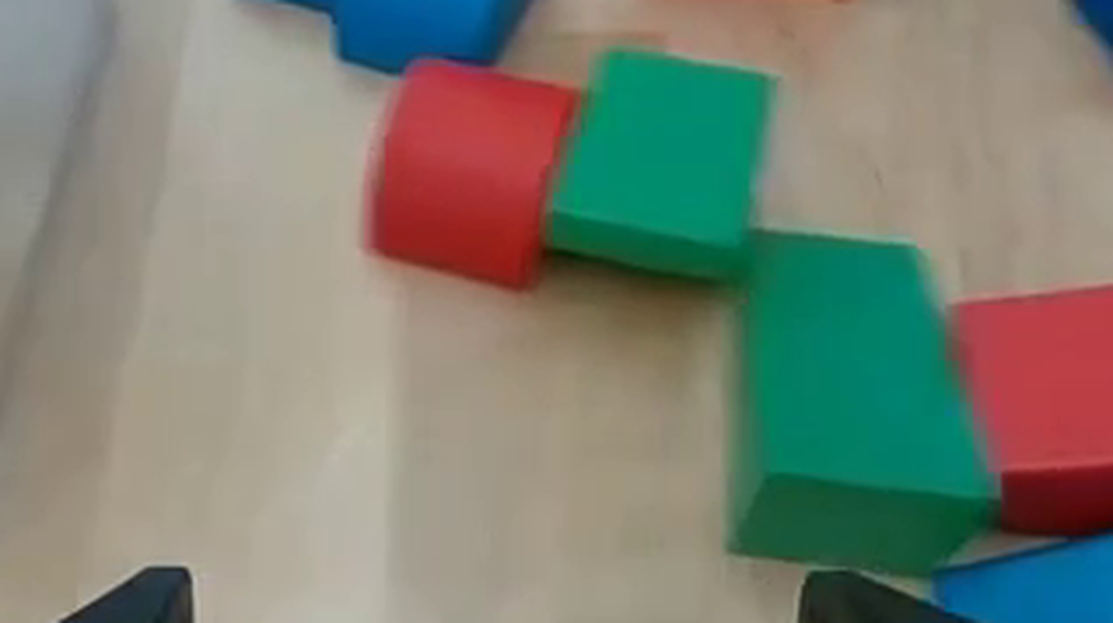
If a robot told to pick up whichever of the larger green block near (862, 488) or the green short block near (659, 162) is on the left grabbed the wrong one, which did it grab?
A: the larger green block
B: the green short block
A
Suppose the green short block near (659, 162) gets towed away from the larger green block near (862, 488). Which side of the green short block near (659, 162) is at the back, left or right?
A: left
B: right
B
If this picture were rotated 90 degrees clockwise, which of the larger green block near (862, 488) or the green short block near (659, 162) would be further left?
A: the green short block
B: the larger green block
B
